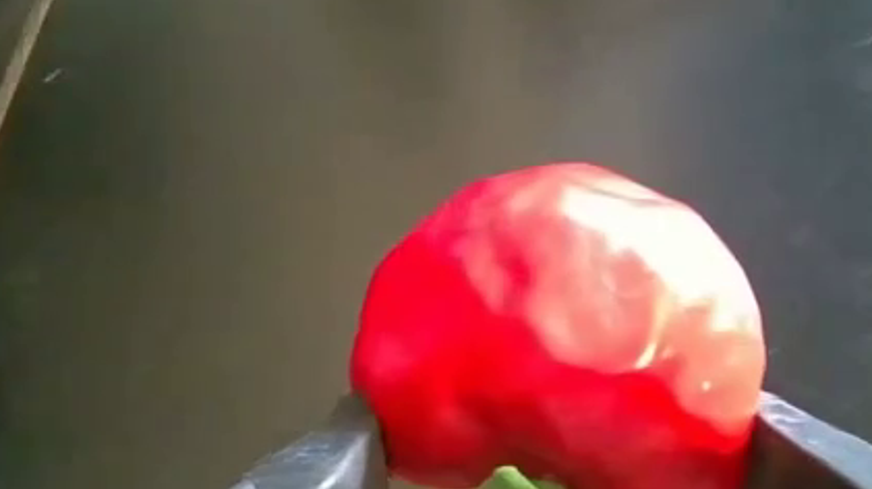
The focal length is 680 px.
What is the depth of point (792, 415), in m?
0.095
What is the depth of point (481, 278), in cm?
8.7
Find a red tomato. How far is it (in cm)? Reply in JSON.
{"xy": [562, 357], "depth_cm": 8.3}
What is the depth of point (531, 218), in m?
0.089
